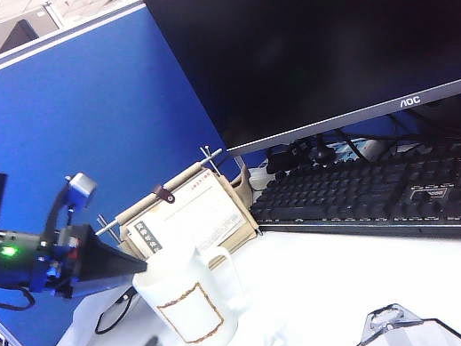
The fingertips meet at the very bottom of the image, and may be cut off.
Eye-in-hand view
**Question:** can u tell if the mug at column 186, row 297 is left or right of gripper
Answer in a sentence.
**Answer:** To center on the mug at column 186, row 297, the arm must translate left.

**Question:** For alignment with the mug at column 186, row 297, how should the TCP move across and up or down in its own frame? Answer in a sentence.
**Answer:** To center the mug at column 186, row 297 on the tool axis, the gripper moves 7.0 centimeters to the left and 26.6 centimeters down.

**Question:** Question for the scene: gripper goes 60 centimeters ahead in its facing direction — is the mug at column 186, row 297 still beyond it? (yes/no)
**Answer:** no

